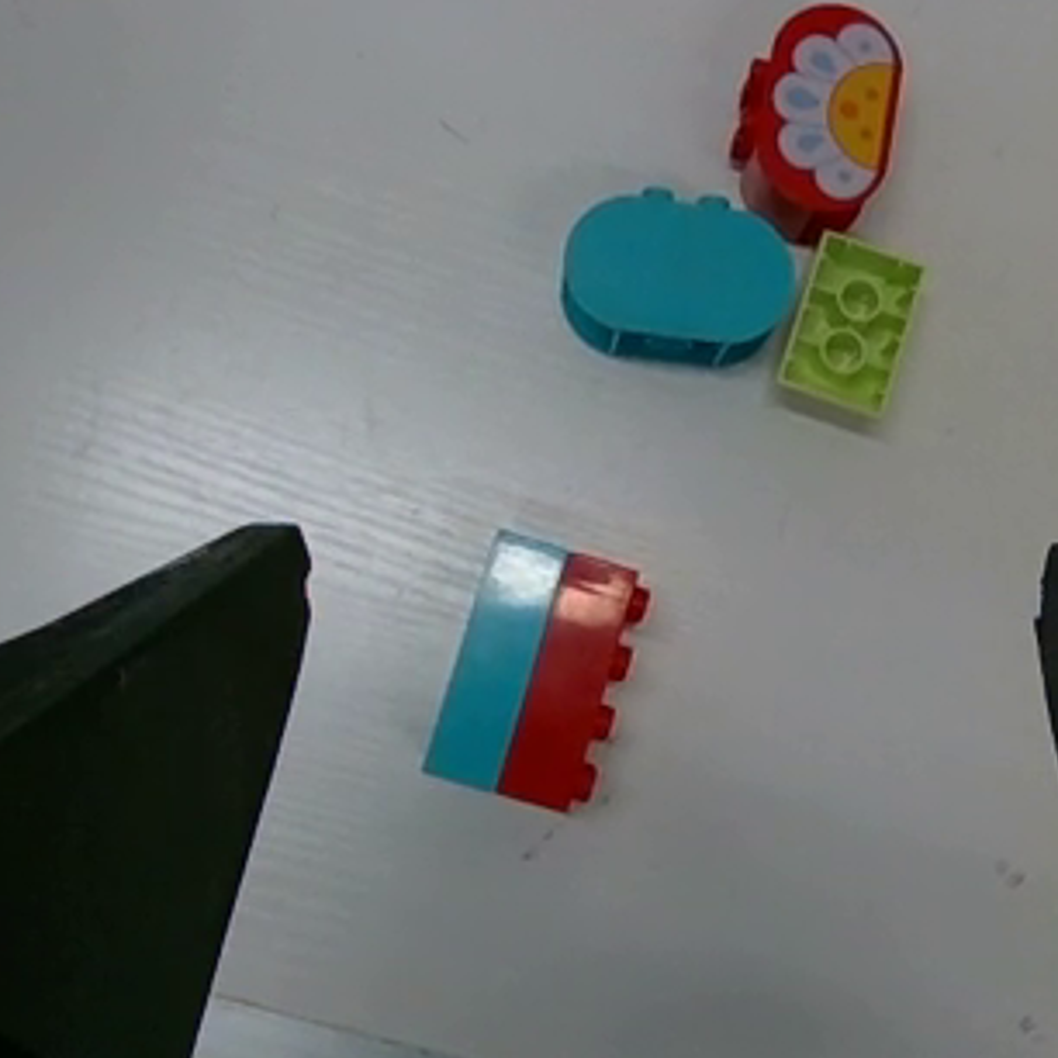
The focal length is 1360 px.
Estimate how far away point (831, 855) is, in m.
0.376
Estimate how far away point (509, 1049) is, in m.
0.356
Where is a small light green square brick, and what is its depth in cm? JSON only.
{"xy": [862, 292], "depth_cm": 38.9}
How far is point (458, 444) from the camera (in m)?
0.384
